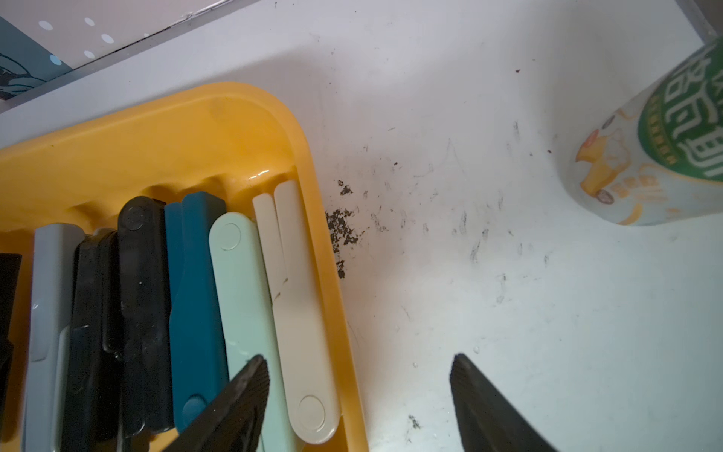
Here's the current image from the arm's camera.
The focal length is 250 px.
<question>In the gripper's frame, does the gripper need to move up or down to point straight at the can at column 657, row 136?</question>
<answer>It's up in the gripper's frame.</answer>
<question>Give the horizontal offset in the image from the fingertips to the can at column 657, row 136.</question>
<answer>Looks like 12.7 centimetres to the right.</answer>
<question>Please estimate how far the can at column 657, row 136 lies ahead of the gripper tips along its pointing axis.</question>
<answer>Approx. 5.1 centimetres.</answer>
